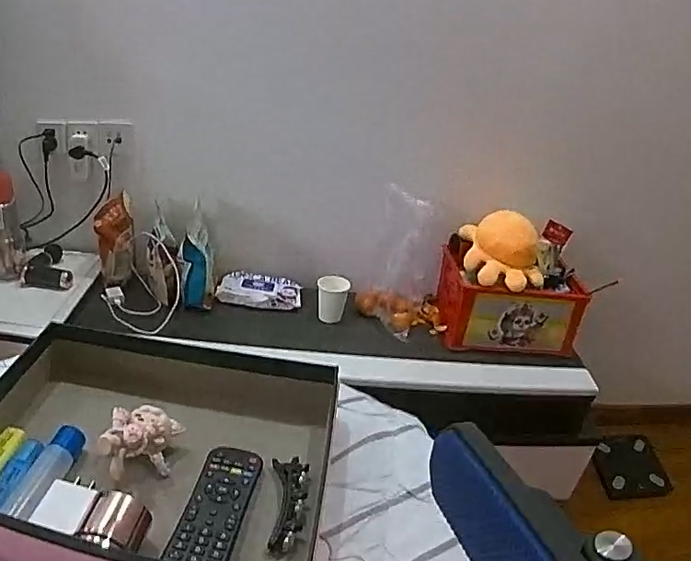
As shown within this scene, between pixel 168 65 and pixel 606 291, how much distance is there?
1.28 metres

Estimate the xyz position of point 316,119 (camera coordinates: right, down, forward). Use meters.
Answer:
(-0.055, -0.362, 1.249)

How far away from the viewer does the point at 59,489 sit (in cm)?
35.8

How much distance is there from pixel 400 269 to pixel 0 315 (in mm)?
891

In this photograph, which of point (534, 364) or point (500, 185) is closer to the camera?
point (534, 364)

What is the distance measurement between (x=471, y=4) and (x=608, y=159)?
0.52 m

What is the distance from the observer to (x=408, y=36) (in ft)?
3.89

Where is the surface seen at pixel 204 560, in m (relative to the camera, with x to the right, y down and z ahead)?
(-0.084, 0.188, 0.339)

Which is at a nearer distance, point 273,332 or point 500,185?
point 273,332

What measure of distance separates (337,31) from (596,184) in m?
0.75

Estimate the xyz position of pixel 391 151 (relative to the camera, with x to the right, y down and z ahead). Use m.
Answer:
(0.113, -0.293, 1.288)

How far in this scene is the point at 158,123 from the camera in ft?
4.03

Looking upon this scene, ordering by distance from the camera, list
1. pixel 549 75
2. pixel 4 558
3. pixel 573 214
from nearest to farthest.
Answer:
pixel 4 558 → pixel 549 75 → pixel 573 214

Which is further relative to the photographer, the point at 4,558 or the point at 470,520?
the point at 4,558

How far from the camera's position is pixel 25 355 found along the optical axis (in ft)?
1.47

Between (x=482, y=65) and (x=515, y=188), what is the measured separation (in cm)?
30.3

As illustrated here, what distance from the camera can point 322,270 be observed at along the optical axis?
1.40m

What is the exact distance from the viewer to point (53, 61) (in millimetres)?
1143

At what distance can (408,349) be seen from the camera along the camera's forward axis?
4.051 ft

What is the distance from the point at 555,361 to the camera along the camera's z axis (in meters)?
1.25

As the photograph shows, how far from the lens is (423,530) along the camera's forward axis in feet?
1.36

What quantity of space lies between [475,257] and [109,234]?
2.726ft

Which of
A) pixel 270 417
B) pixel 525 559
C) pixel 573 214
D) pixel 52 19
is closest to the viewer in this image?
pixel 525 559
